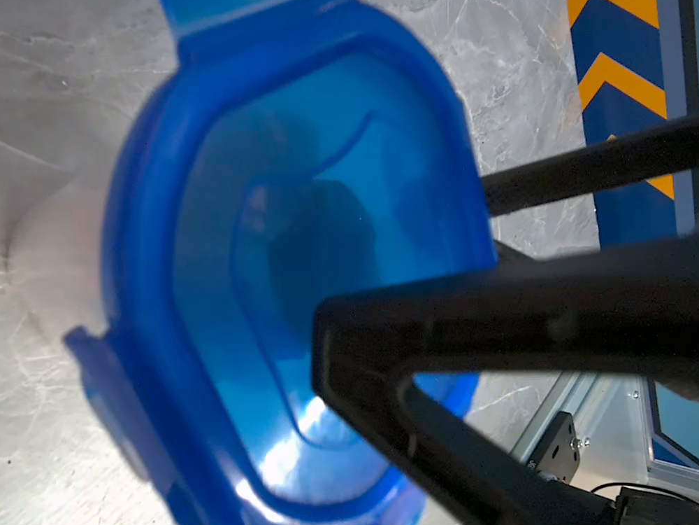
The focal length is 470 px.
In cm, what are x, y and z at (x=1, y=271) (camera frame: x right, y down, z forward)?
(-12.9, 0.3, 15.6)

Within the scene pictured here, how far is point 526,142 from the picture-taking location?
0.44 meters

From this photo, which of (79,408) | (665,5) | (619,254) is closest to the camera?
(619,254)

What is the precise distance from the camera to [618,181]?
12.4 cm

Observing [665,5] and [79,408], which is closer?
[79,408]

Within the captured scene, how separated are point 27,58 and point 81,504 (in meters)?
0.17

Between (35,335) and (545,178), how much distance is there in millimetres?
178

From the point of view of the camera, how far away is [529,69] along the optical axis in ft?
1.45

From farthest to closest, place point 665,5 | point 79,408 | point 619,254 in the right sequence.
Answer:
1. point 665,5
2. point 79,408
3. point 619,254

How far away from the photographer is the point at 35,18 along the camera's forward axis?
16.8 cm

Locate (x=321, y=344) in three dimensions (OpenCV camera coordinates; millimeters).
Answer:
(-5, 12, 72)

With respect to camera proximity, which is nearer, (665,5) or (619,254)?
(619,254)

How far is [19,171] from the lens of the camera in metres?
0.16

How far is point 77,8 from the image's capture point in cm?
17.9

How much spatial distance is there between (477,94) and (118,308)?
36.5 cm

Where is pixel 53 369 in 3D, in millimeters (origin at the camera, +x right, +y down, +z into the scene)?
(-117, 40, 167)

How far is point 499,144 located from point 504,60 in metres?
0.06

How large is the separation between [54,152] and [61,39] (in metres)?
0.04

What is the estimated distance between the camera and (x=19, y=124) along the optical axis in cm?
16.3

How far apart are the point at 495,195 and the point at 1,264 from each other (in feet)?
0.55

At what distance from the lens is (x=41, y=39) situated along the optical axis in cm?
17.0

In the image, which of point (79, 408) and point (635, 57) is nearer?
point (79, 408)

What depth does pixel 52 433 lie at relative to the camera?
166 mm
